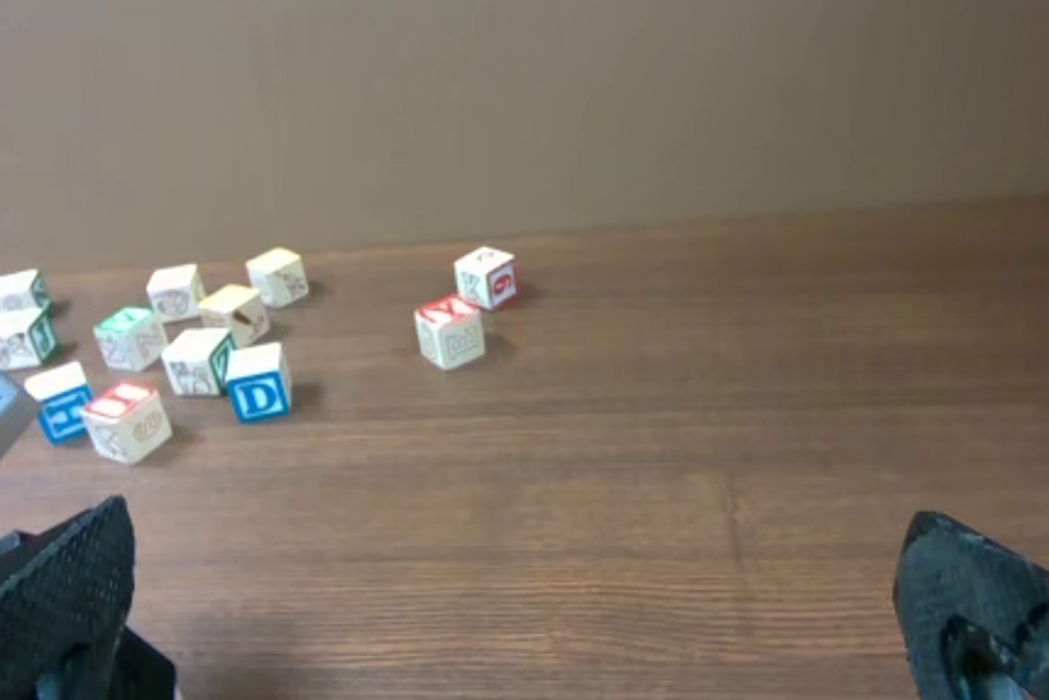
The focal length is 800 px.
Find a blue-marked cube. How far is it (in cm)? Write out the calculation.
Pixel: (260, 370)
Opposite edges: (252, 349), (266, 418)
Span in pixels = sqrt((266 - 252)**2 + (418 - 349)**2) = 70 px
Actual span ~ 4.0 cm
Distance = focal length * actual span / span in pixels = 800 * 4.0 / 70 = 45.7 cm
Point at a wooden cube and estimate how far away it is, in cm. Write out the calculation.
Pixel: (123, 417)
Opposite edges: (96, 444), (159, 402)
Span in pixels = sqrt((159 - 96)**2 + (444 - 402)**2) = 76 px
Actual span ~ 3.8 cm
Distance = focal length * actual span / span in pixels = 800 * 3.8 / 76 = 40.0 cm
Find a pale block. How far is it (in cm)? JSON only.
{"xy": [233, 309], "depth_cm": 50.9}
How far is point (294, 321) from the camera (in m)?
0.545
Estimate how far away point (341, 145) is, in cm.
61.3
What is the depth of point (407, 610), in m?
0.316
